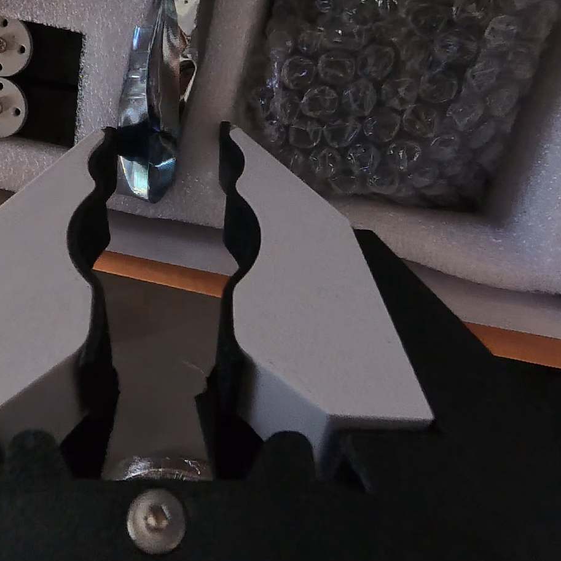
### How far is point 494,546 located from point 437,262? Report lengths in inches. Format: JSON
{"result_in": 4.0}

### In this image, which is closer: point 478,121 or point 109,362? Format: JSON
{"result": "point 109,362"}

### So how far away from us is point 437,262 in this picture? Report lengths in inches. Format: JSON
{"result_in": 6.3}

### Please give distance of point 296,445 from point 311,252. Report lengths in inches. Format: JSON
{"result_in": 1.4}

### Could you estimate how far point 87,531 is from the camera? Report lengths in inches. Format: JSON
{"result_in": 2.1}

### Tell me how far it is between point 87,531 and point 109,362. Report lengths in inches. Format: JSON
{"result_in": 1.4}

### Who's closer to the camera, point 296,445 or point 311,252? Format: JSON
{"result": "point 296,445"}

